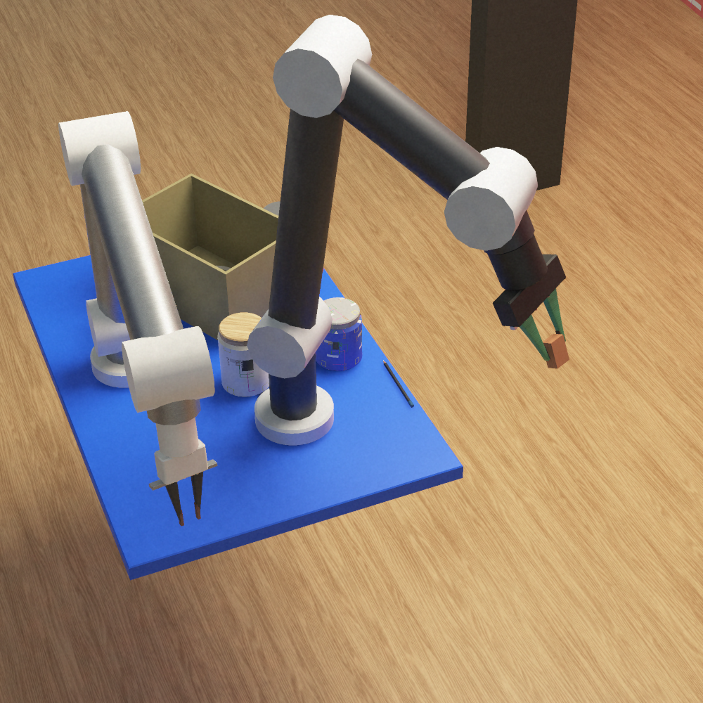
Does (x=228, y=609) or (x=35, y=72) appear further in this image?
(x=35, y=72)

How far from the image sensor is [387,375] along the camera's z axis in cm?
251.4

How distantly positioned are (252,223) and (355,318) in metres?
0.346

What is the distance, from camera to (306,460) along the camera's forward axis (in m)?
2.338

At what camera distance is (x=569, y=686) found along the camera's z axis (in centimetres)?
285.3

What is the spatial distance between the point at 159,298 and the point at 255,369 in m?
0.456

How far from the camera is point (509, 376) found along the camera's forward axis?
11.938ft

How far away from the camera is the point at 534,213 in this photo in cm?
425.1

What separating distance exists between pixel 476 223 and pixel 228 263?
94.3 centimetres

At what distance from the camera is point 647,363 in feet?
12.058

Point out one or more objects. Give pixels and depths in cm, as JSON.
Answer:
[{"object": "jar", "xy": [342, 337], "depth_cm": 246.8}, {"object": "block", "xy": [556, 351], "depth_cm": 209.6}]

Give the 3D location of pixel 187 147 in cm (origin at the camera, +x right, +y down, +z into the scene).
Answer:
(-54.6, -68.0, 459.0)

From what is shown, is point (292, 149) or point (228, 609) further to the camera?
point (228, 609)

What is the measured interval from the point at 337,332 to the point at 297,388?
0.181m

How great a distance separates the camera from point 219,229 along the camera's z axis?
2763 millimetres

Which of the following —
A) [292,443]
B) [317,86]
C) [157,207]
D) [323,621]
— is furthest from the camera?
[323,621]

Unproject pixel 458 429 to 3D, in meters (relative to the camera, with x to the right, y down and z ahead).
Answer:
(0.270, 0.196, 3.479)

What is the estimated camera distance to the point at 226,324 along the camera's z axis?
2.422 m
